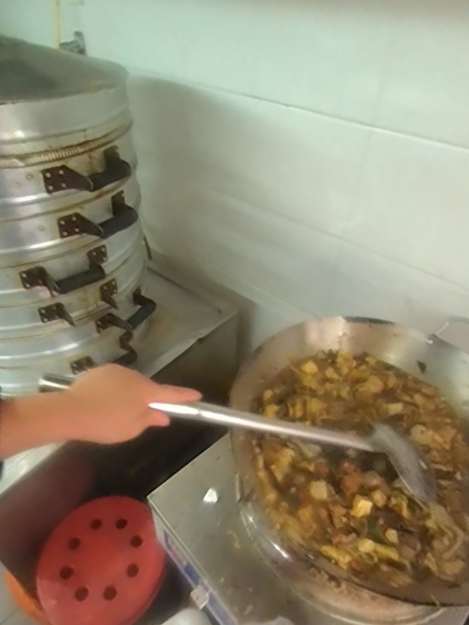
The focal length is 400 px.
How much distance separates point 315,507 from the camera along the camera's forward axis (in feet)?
1.874

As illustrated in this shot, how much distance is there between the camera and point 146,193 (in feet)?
5.145

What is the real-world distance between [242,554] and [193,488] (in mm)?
145

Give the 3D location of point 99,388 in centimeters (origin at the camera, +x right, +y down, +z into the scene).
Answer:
(-15.3, 8.6, 45.7)

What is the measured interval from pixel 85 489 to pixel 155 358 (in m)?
0.393

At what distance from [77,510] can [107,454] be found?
204 millimetres

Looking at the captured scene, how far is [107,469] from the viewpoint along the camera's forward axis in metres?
1.084

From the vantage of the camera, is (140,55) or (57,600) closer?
(57,600)

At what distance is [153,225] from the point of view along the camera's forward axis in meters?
1.643

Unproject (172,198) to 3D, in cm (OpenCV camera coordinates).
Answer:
(-23.4, -43.2, 153.1)

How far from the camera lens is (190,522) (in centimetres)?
71.6

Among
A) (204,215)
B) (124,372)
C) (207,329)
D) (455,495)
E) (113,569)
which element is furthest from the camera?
(204,215)

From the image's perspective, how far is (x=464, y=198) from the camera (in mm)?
902

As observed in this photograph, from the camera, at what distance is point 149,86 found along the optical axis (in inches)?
49.24

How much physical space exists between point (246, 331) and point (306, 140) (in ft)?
2.167

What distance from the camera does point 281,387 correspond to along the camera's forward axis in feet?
2.483

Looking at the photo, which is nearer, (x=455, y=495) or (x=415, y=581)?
(x=415, y=581)

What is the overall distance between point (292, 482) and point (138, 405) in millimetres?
282

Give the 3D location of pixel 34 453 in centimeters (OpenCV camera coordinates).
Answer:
(-45.5, 32.3, 92.1)

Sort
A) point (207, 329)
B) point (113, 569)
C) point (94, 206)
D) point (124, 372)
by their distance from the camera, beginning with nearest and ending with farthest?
point (124, 372)
point (94, 206)
point (113, 569)
point (207, 329)

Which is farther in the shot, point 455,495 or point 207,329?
point 207,329

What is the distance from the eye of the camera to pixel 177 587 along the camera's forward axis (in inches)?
41.55

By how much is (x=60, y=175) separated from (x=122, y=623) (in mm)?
1011
